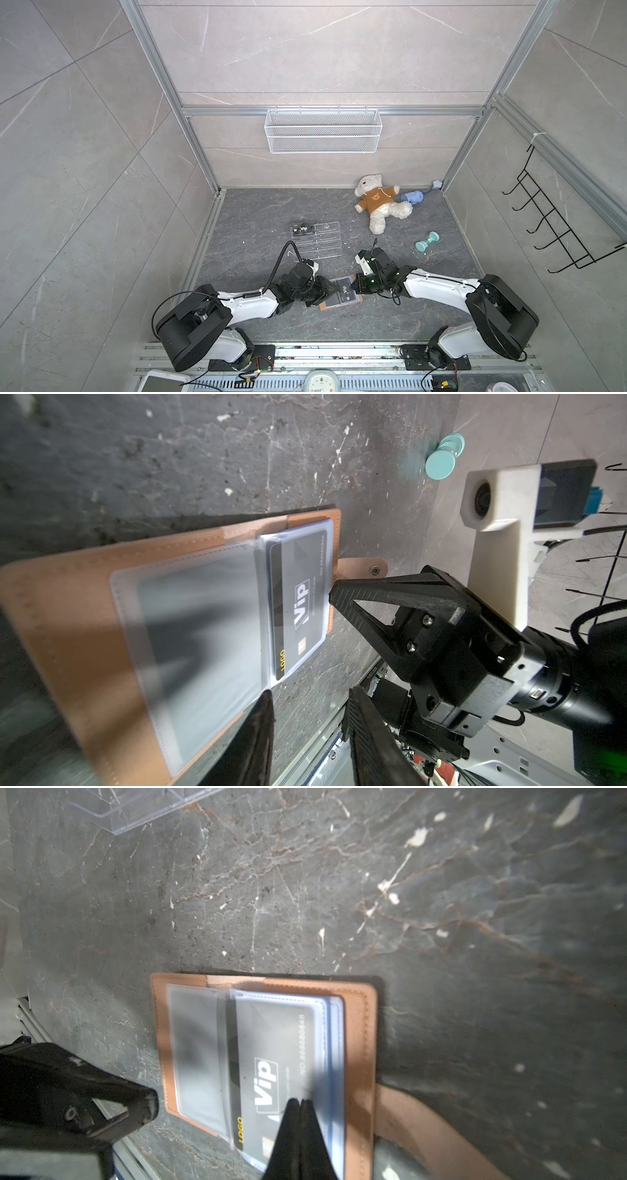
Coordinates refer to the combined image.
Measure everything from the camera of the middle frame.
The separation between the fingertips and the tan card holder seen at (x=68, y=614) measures 9 cm.
